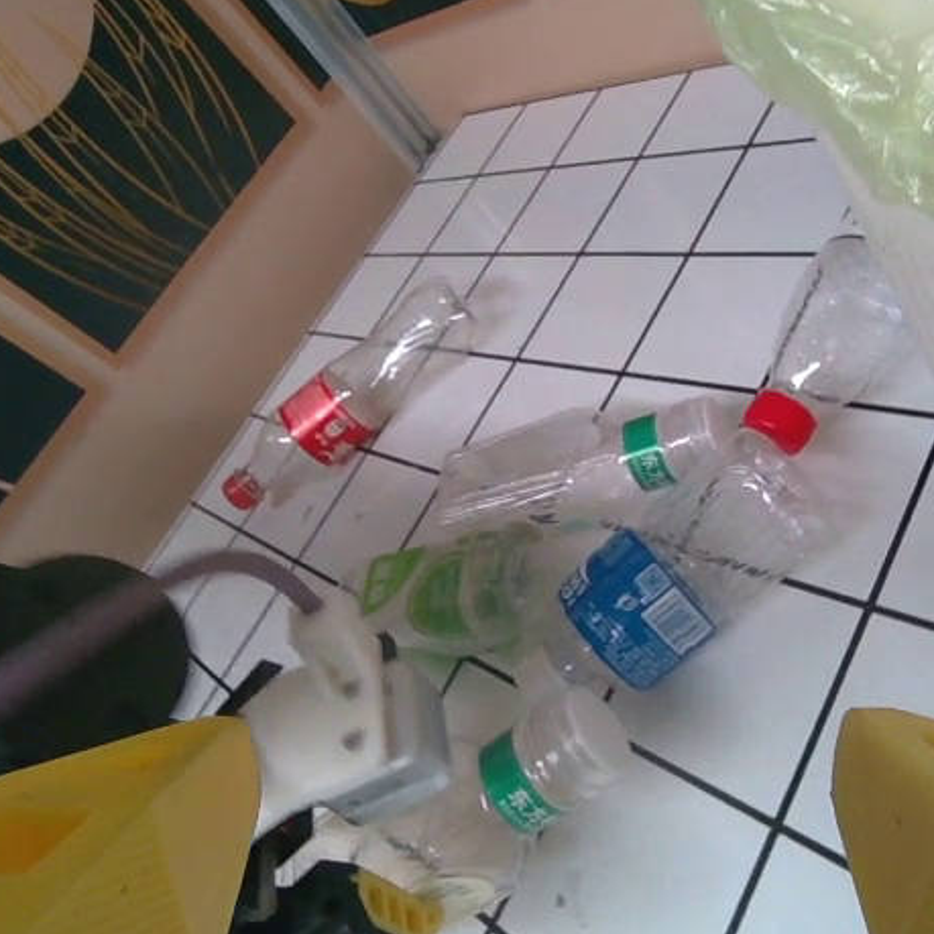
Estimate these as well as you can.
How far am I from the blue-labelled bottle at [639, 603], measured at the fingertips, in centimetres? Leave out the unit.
25.7
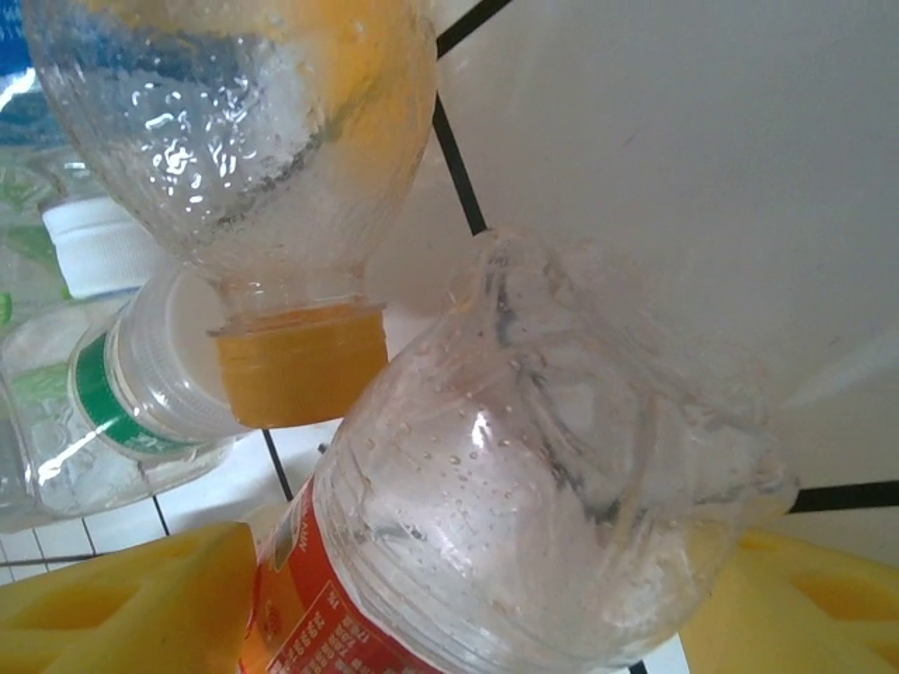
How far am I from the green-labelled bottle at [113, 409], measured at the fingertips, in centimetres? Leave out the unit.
8.5
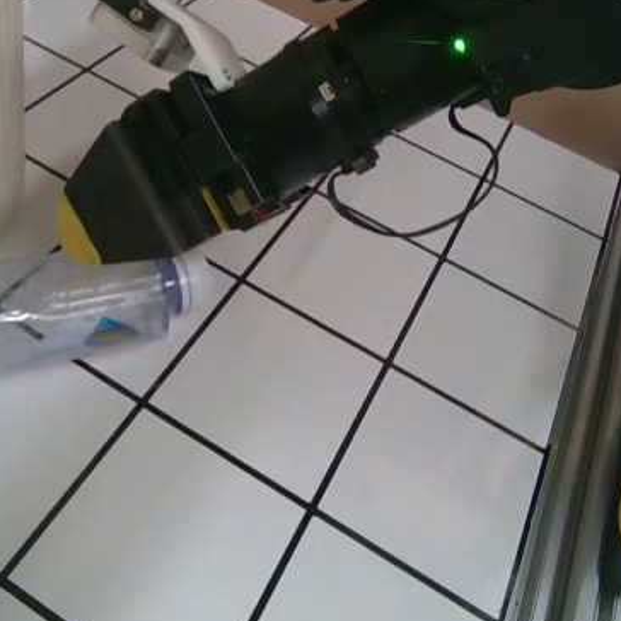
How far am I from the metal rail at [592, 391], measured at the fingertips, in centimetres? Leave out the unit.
36.7
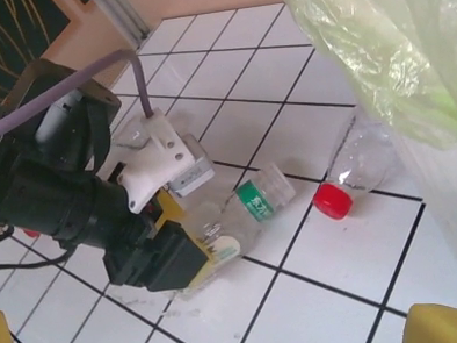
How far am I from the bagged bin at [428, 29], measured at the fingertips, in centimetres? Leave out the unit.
9.3
